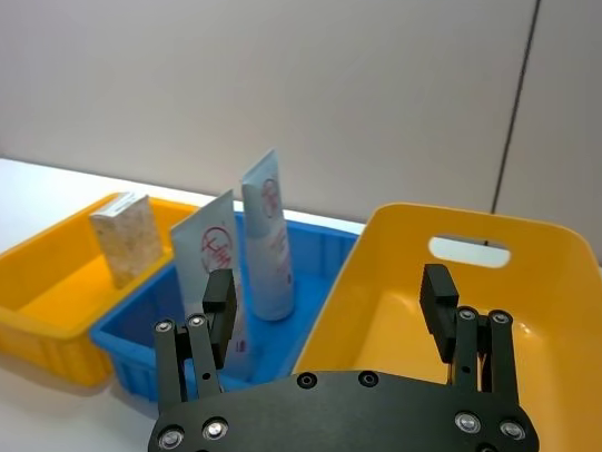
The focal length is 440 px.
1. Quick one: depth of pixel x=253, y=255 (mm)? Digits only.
419
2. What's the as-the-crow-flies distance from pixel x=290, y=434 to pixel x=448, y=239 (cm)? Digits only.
56.4
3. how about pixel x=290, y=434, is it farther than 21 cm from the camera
no
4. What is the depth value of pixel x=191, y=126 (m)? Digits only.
0.703
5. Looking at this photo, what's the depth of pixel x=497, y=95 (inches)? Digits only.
20.2
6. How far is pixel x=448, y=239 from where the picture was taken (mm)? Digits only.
620
